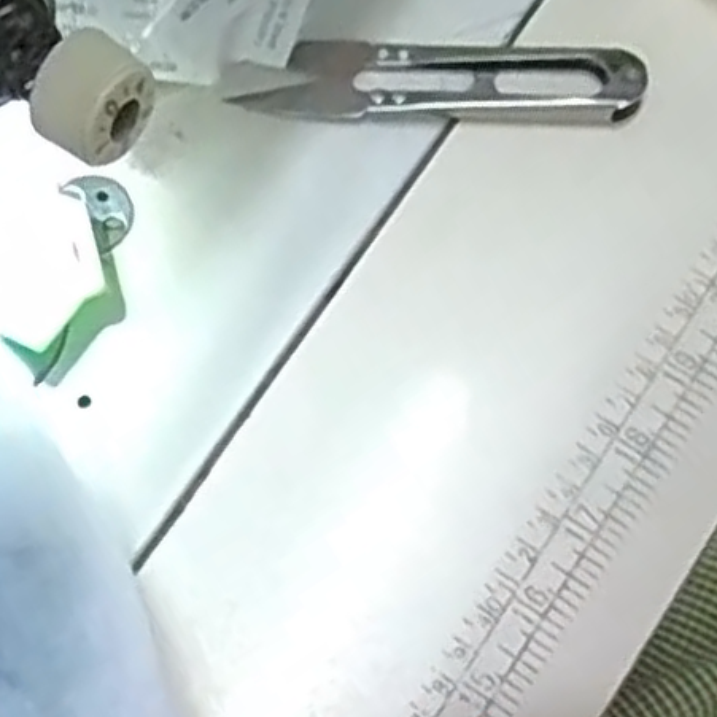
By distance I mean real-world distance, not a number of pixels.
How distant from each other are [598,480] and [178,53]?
17.0cm

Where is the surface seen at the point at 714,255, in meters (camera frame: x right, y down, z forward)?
(0.099, -0.028, 0.300)

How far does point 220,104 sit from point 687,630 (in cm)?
26.5

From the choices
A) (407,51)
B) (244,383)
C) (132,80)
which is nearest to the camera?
(132,80)

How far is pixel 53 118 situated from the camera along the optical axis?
0.565 feet

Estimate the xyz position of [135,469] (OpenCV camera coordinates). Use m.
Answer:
(-0.061, 0.030, 0.278)

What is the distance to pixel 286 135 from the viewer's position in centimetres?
31.4

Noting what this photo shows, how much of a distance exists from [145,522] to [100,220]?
0.304 feet

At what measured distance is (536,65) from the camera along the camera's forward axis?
1.044 feet

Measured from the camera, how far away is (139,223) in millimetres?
306

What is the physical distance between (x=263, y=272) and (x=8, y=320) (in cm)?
7.3

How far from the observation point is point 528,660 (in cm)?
26.2

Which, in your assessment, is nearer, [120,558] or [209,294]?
[120,558]

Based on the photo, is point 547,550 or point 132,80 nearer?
point 132,80

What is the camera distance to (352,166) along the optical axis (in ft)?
1.014

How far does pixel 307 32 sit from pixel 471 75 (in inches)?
1.97

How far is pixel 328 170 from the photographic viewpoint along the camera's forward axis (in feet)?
1.013

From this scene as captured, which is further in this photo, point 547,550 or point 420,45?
point 420,45

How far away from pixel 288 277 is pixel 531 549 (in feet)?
0.335

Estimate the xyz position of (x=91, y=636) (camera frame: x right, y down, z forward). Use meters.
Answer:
(-0.067, 0.069, 0.249)

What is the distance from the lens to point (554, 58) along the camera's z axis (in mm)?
316

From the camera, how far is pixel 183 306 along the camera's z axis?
29.8 cm

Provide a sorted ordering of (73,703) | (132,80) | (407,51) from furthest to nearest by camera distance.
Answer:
(407,51) → (73,703) → (132,80)
